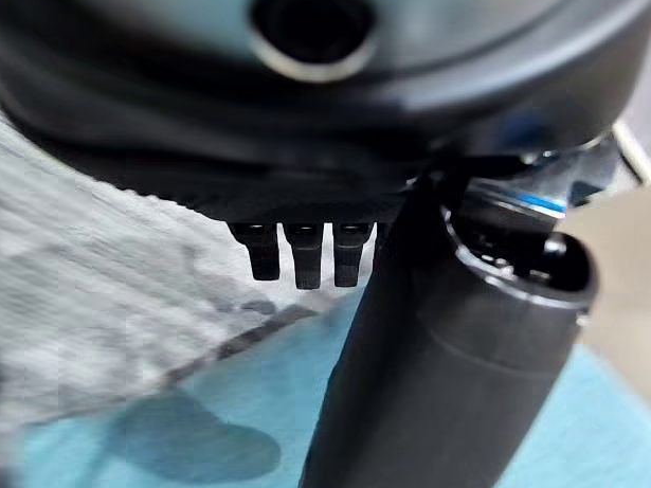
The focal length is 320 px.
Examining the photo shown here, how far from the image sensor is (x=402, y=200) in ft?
0.253

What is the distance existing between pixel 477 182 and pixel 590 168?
0.084 ft

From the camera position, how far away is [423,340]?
6.7cm

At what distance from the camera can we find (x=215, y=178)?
0.221 ft

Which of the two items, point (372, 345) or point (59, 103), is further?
point (372, 345)

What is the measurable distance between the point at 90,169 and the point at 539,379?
100mm

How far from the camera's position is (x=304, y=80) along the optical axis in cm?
5.2

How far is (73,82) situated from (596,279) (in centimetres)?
9.7

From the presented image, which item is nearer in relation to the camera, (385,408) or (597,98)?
(597,98)

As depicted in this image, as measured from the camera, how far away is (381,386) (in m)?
0.076

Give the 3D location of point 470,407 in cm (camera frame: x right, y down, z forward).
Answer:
(3.3, 3.7, 6.9)

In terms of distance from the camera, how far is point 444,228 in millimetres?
61

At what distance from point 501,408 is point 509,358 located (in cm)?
1.4

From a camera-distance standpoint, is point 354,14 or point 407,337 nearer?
point 354,14

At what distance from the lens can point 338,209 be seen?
0.084 m

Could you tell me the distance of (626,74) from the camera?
0.050 meters

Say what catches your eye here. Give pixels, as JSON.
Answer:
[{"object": "teal cloth", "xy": [150, 445]}]

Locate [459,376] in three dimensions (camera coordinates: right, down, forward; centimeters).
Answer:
(2.9, 2.9, 6.7)
